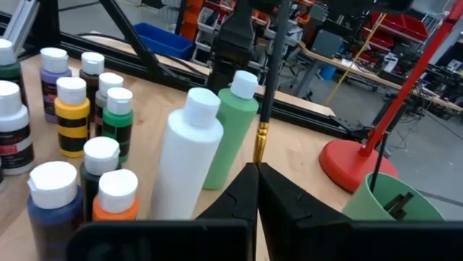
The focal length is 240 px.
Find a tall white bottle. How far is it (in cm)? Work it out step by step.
Position in the image: (193, 131)
Opposite edges: (162, 149), (210, 162)
Apparent span = √((210 − 162)² + (162 − 149)²) = 50 px
True span ≈ 4.3 cm
Distance = focal length × true span ÷ apparent span = 240 × 4.3 ÷ 50 = 20.6 cm
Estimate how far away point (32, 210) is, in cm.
16.4
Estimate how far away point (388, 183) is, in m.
0.27
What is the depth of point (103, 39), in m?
0.58
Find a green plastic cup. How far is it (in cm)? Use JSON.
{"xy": [364, 209], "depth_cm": 23.5}
